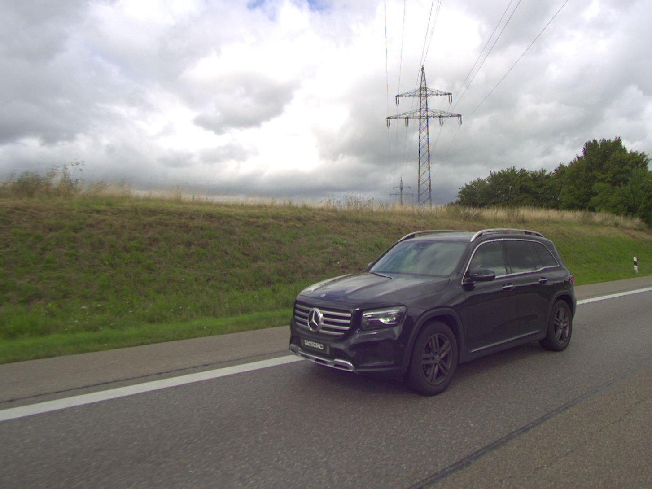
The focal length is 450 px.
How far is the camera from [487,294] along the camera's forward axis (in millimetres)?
4924

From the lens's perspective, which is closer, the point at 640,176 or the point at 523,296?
the point at 523,296

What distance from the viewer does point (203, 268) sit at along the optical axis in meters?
11.3

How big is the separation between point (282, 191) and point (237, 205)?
6.83ft

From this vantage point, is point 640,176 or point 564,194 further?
point 564,194

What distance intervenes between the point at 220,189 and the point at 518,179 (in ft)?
186

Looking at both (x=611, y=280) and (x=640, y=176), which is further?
(x=640, y=176)

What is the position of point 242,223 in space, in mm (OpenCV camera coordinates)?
(-2475, -609, 13372)

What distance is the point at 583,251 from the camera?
25.6m

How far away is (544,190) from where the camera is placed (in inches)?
2461

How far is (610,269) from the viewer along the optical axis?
76.2ft

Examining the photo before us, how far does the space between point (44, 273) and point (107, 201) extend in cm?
308

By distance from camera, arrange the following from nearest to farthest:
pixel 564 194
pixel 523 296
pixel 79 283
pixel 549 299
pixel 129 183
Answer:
pixel 523 296
pixel 549 299
pixel 79 283
pixel 129 183
pixel 564 194

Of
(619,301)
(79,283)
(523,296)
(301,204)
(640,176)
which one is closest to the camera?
(523,296)

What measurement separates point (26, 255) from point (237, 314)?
14.3ft

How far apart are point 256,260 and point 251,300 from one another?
215 centimetres

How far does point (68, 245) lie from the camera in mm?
10103

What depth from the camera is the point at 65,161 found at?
11.9 m

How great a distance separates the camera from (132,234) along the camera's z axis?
11.2 metres

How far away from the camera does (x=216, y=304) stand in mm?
9963

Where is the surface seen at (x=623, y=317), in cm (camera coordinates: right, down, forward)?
(596, 141, 867)

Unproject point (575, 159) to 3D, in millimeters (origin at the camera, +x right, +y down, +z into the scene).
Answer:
(29528, -9666, 51279)

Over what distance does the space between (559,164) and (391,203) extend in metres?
47.8
